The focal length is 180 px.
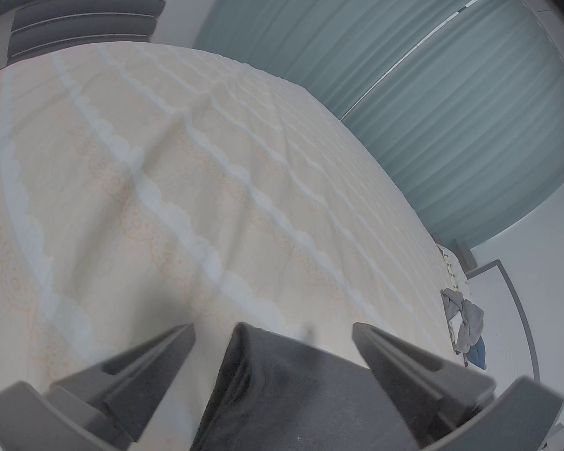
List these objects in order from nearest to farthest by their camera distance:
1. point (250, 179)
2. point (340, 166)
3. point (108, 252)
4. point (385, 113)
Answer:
point (108, 252)
point (250, 179)
point (340, 166)
point (385, 113)

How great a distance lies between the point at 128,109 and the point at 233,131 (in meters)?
0.113

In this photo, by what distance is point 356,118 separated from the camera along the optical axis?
1.267 meters

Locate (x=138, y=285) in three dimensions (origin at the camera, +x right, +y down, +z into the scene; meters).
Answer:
(-0.070, 0.028, 0.070)

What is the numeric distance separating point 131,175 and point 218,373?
12.8 cm

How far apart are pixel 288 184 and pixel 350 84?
4.936 feet

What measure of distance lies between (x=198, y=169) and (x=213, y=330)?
11.8 cm

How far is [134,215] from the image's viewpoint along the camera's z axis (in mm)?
85

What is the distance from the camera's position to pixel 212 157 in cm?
15.1

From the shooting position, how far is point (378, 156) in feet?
4.433

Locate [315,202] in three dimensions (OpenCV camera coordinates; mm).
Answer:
(40, -28, 217)

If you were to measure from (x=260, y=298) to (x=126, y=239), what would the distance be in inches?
3.41

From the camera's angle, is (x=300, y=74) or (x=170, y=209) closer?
(x=170, y=209)

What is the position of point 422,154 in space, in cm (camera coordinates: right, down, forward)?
(110.9, -57.5, 118.4)

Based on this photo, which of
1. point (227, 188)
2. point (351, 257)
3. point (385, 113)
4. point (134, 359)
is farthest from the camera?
point (385, 113)

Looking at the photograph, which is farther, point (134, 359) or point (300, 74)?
point (300, 74)

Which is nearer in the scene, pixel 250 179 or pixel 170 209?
pixel 170 209

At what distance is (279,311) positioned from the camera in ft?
0.368

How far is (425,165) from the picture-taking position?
121.6 centimetres

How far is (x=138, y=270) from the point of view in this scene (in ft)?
0.242

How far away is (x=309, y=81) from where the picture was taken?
1.258 meters

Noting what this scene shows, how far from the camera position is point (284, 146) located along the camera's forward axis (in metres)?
0.250

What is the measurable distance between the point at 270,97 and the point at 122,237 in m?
0.439
